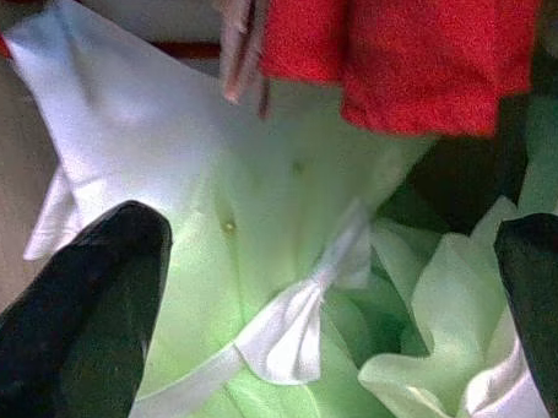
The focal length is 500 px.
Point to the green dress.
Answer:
[274,226]

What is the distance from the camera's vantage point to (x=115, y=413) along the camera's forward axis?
75mm

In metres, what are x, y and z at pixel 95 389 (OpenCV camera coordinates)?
(-0.024, 0.024, 0.067)

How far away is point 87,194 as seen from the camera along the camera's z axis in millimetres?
241

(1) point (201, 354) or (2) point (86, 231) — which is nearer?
(2) point (86, 231)

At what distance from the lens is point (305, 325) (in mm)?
317

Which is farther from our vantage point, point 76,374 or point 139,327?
point 139,327

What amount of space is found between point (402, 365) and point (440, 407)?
26 millimetres

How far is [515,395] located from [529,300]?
4.55 inches

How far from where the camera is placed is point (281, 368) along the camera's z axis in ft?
1.010

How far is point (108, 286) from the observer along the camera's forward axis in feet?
0.227

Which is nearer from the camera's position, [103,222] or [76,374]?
[76,374]

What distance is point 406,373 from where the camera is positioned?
222 millimetres

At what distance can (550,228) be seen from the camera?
0.280 feet

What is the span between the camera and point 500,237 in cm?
10.1

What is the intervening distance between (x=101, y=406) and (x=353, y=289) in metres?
0.289

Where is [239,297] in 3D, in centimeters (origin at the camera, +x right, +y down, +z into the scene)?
(-2.3, 5.1, 28.9)

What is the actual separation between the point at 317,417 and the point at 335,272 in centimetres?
9.2
